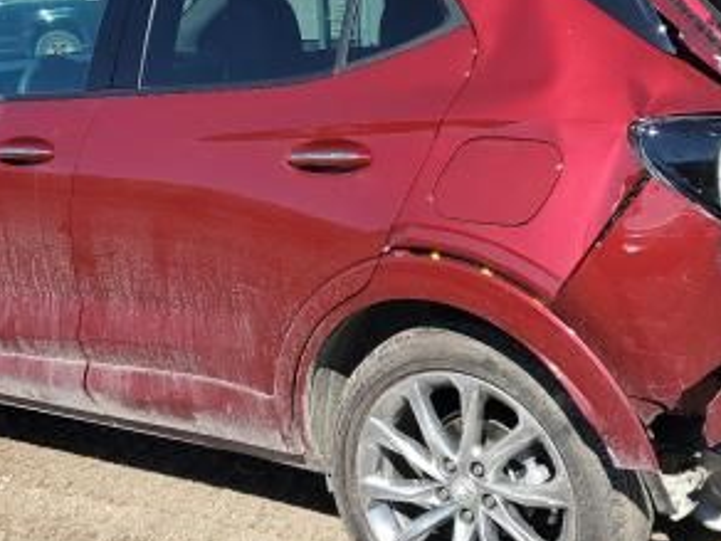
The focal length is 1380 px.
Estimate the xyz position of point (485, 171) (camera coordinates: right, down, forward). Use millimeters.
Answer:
(284, -225, 3142)

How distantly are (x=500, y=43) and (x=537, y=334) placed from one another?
69 centimetres

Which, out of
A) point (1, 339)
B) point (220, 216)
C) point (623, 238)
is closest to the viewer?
point (623, 238)

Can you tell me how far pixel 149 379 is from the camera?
388 centimetres

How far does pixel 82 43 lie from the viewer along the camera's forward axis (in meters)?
4.02

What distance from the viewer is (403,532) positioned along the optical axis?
3490 millimetres

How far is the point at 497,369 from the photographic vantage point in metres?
3.20

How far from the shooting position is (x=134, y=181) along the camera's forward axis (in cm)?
373

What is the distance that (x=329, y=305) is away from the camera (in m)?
3.41

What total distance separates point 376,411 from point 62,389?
1.14m

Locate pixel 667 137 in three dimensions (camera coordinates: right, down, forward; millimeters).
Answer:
(669, -290, 2992)

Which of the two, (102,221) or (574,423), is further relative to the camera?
(102,221)

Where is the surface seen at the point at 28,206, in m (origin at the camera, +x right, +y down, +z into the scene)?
(-0.96, -0.19, 3.99)

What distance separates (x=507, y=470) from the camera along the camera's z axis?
10.9 ft

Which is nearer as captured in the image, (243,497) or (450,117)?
(450,117)

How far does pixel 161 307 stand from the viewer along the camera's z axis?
3.77 metres

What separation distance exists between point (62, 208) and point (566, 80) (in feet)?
5.11

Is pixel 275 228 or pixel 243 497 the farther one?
pixel 243 497

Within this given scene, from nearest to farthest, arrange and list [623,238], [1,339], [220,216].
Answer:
[623,238] → [220,216] → [1,339]

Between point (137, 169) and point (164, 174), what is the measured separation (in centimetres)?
10

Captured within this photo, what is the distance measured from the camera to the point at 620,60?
121 inches

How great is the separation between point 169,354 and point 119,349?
0.19 metres

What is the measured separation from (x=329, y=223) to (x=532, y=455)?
2.42 ft
